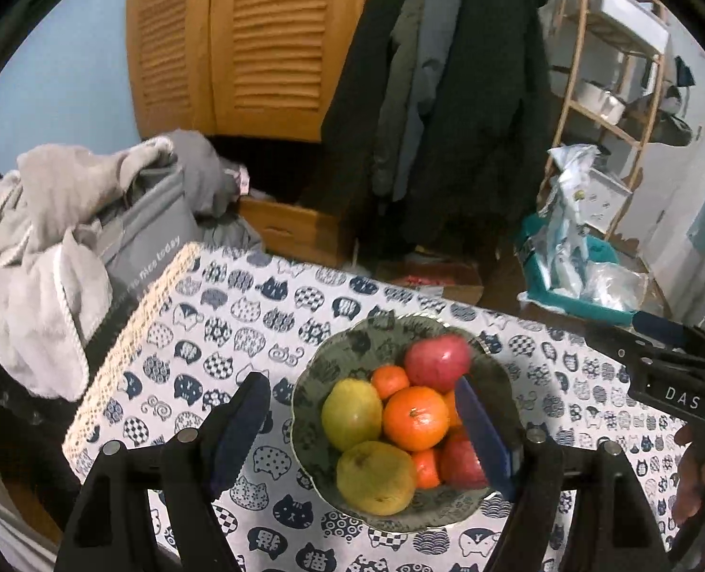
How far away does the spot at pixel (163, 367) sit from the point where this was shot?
0.306 metres
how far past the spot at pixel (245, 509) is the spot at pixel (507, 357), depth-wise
0.132 metres
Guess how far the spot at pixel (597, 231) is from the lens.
0.639 metres
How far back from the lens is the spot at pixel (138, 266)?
0.361 metres
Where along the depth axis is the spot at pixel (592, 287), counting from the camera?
0.505 metres
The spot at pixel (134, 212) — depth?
0.326 metres
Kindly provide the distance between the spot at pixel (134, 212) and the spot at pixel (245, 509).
0.406 metres
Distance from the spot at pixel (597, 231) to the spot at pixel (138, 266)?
1.102 metres
